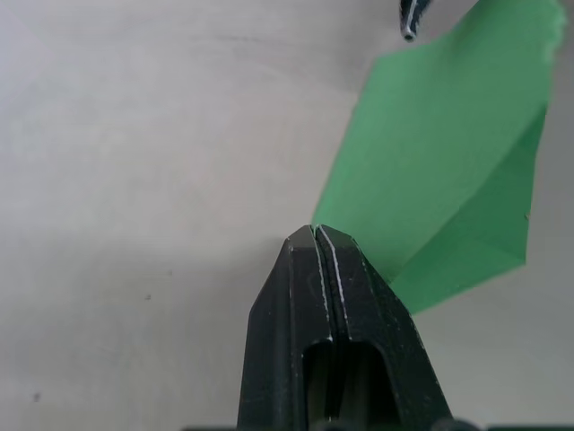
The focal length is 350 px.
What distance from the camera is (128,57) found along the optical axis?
0.158 metres

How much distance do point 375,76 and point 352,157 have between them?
5.1cm

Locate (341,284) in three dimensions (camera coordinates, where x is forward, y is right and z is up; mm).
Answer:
(67, 10, -13)

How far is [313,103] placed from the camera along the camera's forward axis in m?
0.147

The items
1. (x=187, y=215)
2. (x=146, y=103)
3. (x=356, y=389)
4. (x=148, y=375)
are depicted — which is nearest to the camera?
(x=356, y=389)

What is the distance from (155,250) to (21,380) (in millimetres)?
48

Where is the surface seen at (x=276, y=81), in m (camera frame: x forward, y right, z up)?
(0.153, -0.005, 0.058)

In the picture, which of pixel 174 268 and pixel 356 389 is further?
pixel 174 268

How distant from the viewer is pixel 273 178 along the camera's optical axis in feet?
0.420

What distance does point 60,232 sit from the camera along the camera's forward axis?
11.6 centimetres

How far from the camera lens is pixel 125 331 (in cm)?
10.1

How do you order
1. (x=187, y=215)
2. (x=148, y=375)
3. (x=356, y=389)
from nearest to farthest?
1. (x=356, y=389)
2. (x=148, y=375)
3. (x=187, y=215)

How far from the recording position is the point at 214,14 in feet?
0.572

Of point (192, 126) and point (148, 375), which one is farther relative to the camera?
point (192, 126)

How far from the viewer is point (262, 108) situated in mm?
145

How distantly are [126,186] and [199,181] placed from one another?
2.6cm

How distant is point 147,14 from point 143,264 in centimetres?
13.3

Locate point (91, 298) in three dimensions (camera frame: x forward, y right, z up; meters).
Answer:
(0.105, -0.059, -0.025)

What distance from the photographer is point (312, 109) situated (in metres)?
0.145

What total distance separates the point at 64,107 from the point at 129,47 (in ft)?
0.139

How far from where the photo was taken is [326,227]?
3.47 inches

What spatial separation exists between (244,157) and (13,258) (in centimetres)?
8.2
